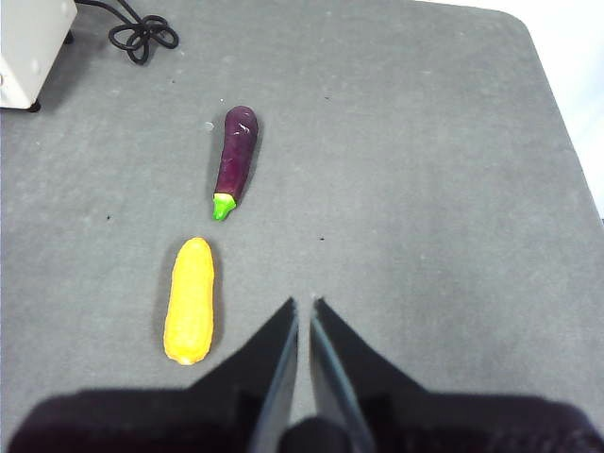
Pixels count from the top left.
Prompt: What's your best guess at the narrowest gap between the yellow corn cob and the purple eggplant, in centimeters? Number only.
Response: 4.5

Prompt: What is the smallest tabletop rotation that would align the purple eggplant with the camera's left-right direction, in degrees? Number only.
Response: 88

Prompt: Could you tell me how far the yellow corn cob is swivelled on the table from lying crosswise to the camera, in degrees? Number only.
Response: 88

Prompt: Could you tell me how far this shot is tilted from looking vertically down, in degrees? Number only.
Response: 31

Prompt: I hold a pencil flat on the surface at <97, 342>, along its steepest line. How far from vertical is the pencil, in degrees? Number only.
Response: 90

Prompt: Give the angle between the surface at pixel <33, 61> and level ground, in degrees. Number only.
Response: 90

